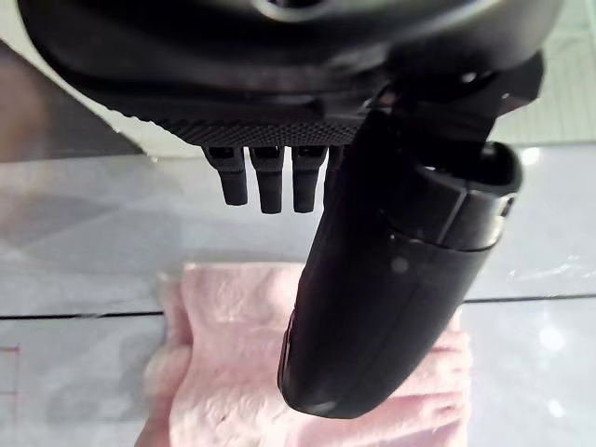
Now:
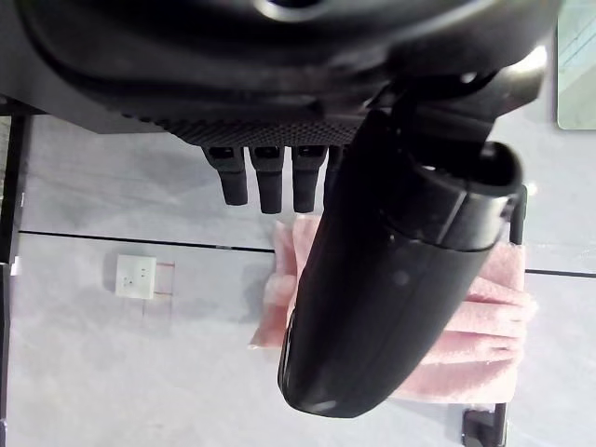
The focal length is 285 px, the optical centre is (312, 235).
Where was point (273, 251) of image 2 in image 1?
[161, 314]
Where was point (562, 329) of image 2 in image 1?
[501, 364]
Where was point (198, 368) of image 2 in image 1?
out of view
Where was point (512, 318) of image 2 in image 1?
[453, 368]
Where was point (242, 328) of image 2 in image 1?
[123, 429]
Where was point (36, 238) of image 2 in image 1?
out of view
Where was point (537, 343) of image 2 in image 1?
[480, 384]
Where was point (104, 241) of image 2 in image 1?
out of view
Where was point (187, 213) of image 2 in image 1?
[37, 273]
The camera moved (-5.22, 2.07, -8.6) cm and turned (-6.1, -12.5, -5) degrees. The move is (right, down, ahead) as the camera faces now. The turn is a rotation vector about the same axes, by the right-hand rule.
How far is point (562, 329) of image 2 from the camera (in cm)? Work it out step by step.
In image 1: (501, 364)
Lens distortion: small
With the camera's turn undone = (501, 364) rotated by (6.1, 12.5, 5) degrees = (580, 370)
Parallax in y = 370 - 329 = 41 px
Pixels from centre = 370 - 235 = 135 px
Depth = (focal length * move down - pixels from centre * move ahead) / parallax = (285 * 2.07 - 135 * (-8.6)) / 41 = (589.95 - (-1161)) / 41 = 1750.95 / 41 = 42.7 cm
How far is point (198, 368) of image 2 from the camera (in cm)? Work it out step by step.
In image 1: out of view, so can't triangulate
Depth: about 57.2 cm
